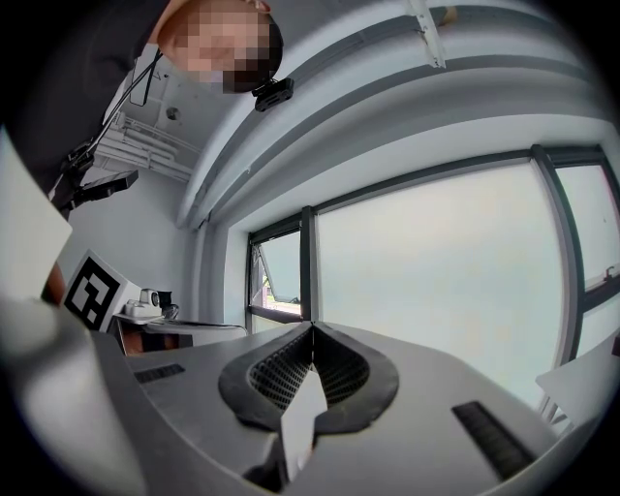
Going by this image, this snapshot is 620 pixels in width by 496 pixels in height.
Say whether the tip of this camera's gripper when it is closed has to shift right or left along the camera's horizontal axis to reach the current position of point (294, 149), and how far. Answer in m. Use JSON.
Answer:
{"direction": "left", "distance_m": 0.104}

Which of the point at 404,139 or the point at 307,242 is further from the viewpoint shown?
the point at 307,242

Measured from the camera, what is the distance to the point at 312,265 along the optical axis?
102.7 cm

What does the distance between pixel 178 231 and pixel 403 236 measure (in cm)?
277.4

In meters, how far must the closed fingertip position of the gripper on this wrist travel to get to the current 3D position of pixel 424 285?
0.824

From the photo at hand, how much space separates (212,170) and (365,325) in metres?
2.979

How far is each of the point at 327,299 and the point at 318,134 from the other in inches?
41.94

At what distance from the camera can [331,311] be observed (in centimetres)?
96.4

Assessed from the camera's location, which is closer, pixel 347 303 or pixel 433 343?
pixel 433 343

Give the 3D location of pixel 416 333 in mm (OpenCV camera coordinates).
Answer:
(561, 469, 629)

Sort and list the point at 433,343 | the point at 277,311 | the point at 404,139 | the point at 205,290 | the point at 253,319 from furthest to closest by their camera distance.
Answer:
1. the point at 205,290
2. the point at 253,319
3. the point at 277,311
4. the point at 433,343
5. the point at 404,139

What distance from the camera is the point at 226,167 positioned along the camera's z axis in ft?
2.938

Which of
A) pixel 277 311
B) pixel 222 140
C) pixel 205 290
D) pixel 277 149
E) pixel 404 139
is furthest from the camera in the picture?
pixel 205 290

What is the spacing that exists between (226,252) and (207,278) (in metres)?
0.768

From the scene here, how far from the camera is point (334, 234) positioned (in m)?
1.035

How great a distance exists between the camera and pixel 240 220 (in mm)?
1302

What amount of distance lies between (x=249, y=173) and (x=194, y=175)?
460 mm

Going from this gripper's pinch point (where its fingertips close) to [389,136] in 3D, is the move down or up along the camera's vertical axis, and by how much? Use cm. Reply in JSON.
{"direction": "up", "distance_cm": 55.3}

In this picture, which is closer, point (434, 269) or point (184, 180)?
point (434, 269)

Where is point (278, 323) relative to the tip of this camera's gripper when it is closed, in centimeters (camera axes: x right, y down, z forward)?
(-30.4, 65.0, 114.5)

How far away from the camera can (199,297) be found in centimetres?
165.8

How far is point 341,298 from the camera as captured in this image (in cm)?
93.5

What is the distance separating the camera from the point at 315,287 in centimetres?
101.0

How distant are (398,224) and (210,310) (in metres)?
2.206

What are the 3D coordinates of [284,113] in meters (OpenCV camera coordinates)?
(-0.135, -0.644, 0.560)

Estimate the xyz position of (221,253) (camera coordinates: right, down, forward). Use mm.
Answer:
(-1033, 72, 1515)

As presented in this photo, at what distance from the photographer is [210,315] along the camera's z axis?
5.204ft
